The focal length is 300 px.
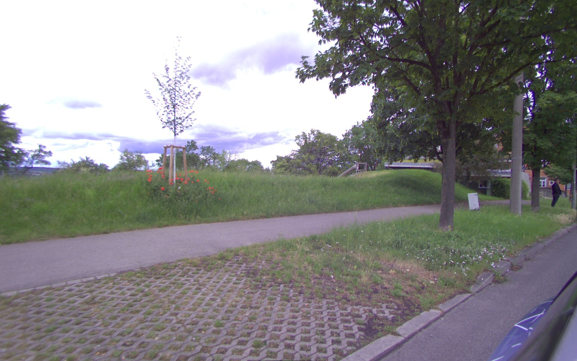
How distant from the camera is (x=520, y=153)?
12020 mm

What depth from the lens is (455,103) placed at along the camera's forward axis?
28.8ft

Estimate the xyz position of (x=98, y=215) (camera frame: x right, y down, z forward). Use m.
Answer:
(-4.60, 0.92, 7.37)

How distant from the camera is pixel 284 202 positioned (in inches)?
432

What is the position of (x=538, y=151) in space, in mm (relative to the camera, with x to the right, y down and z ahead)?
(11449, -1115, 13432)

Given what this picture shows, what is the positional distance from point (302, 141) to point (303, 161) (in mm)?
4397

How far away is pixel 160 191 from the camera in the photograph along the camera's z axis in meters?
8.93

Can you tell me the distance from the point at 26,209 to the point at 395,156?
2016cm

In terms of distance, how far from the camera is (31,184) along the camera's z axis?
26.5 ft

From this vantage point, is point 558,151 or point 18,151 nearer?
point 558,151

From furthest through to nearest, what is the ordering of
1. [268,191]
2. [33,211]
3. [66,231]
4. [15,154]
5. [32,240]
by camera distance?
1. [15,154]
2. [268,191]
3. [33,211]
4. [66,231]
5. [32,240]

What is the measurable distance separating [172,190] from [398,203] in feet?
36.2

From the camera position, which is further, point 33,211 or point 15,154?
point 15,154

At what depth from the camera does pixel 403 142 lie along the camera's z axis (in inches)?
685

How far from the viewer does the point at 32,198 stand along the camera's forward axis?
24.8ft

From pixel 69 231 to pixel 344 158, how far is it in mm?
65597

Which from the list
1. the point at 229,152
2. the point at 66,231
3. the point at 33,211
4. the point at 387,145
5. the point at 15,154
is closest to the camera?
the point at 66,231

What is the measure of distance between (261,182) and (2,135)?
118 ft

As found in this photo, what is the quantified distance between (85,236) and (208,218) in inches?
115

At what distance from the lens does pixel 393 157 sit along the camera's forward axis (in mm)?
21408

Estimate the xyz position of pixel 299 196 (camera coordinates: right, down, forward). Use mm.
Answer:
(611, 756, 12023)

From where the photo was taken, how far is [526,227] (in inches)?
321

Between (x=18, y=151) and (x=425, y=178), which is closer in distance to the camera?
(x=425, y=178)
